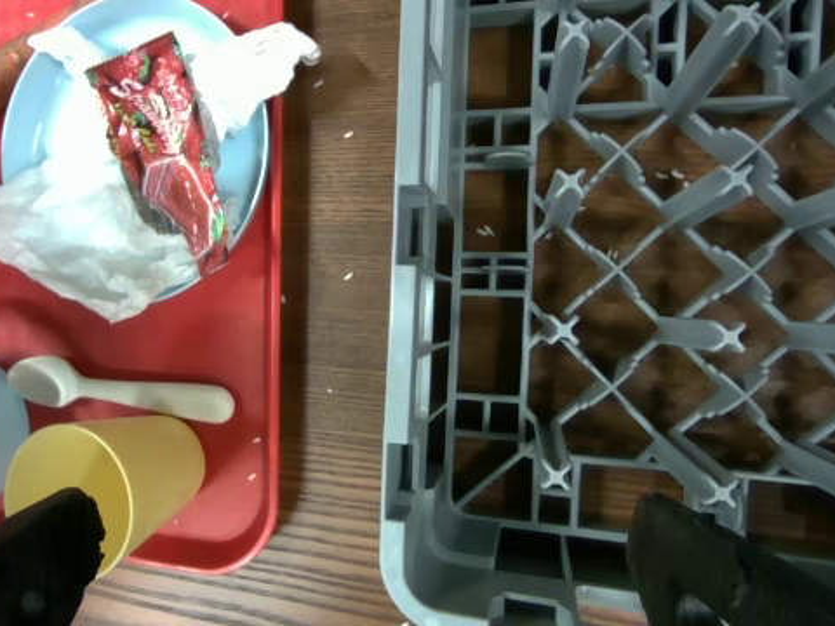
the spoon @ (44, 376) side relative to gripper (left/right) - Left
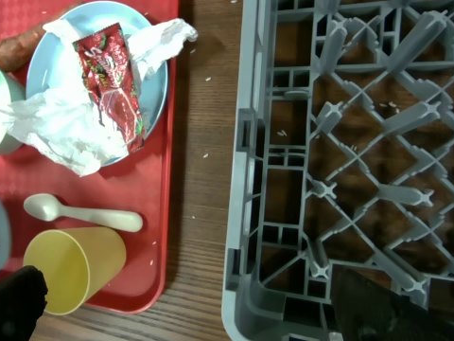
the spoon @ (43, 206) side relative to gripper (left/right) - Left
